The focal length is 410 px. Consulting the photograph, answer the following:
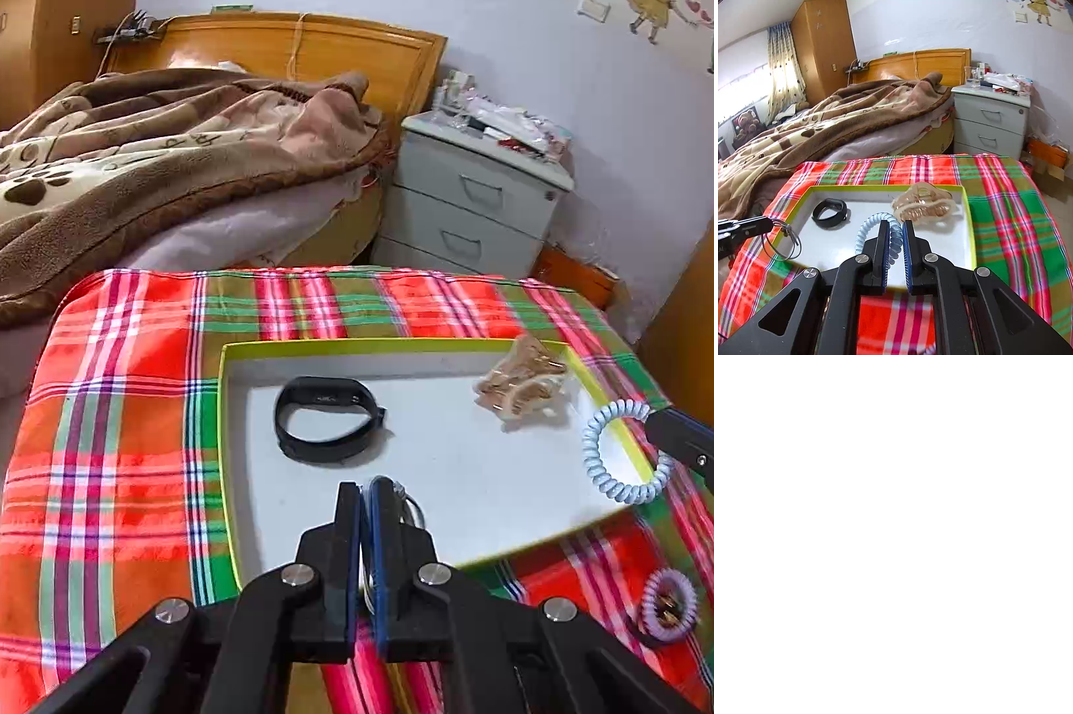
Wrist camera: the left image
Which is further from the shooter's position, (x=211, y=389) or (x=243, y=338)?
(x=243, y=338)

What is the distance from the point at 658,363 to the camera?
3.581ft

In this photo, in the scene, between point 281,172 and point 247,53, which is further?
point 247,53

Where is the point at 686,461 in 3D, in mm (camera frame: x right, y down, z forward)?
(150, 43, 135)

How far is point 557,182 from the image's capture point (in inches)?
29.54

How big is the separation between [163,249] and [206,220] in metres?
0.075

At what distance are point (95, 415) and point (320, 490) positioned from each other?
14.5cm

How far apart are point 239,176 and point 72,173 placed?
1.128 ft

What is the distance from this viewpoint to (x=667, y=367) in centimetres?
102.6

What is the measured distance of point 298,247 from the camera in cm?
67.5

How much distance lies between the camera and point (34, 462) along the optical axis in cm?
17.6

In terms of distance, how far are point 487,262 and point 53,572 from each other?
0.966 meters

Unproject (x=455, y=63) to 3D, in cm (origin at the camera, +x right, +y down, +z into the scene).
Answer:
(30.8, -96.0, 103.2)

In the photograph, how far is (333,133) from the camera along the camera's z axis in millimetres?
712

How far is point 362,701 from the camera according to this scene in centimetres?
13.2

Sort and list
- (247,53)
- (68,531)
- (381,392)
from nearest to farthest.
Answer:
(68,531) → (381,392) → (247,53)

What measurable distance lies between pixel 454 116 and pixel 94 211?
0.780 metres

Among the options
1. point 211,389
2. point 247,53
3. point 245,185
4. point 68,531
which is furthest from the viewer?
point 247,53

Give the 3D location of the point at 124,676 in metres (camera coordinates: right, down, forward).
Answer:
(-0.039, 0.051, 0.042)

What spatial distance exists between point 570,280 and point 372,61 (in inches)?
35.49

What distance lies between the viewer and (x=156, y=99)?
901mm

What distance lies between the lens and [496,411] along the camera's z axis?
281 millimetres

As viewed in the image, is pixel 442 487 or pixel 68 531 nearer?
pixel 68 531
